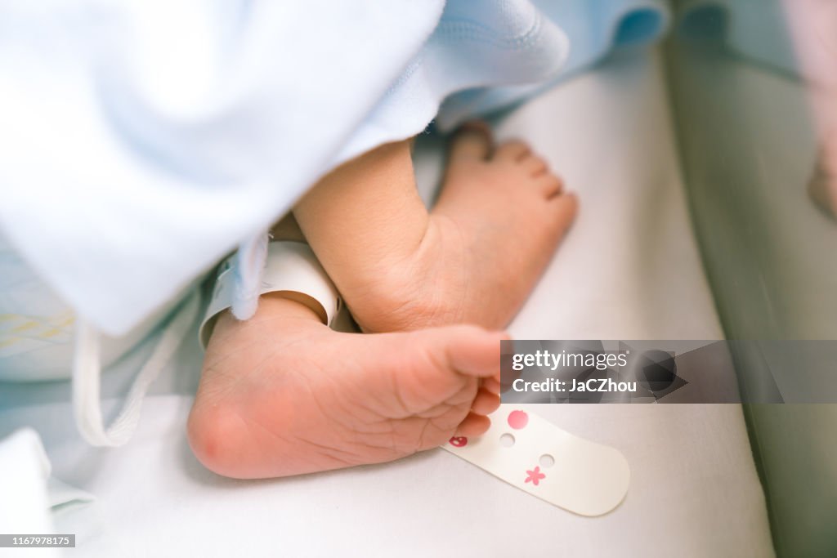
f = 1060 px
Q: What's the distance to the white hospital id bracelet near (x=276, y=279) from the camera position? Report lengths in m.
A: 0.254 m from the camera.
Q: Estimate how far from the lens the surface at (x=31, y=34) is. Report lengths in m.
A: It's roughly 0.211 m from the lens.
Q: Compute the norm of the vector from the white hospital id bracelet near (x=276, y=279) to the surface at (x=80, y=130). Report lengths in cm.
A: Approximately 6.3 cm.
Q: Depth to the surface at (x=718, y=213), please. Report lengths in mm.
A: The camera is 305 mm from the surface at (x=718, y=213).
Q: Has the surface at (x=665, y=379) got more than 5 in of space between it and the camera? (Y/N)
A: Y
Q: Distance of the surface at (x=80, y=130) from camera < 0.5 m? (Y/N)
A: Y
